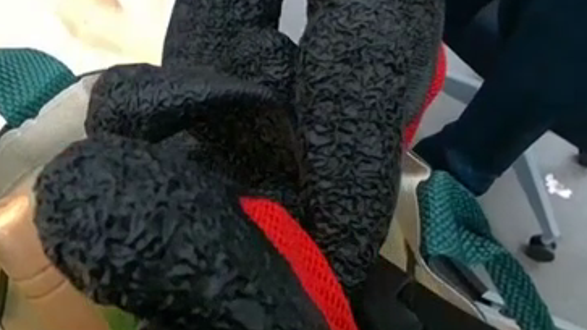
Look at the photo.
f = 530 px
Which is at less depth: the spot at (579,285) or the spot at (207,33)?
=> The spot at (207,33).
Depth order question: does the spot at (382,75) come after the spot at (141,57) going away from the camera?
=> No.
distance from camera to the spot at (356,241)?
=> 81 millimetres.
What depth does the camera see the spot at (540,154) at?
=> 1594 millimetres.
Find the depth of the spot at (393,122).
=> 83 millimetres.
